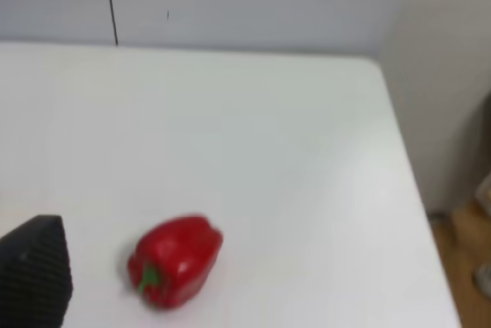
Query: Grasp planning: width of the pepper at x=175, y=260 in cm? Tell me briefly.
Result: About 9.2 centimeters.
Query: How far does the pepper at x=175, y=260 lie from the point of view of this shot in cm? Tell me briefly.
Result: The camera is 48.8 centimeters from the pepper at x=175, y=260.
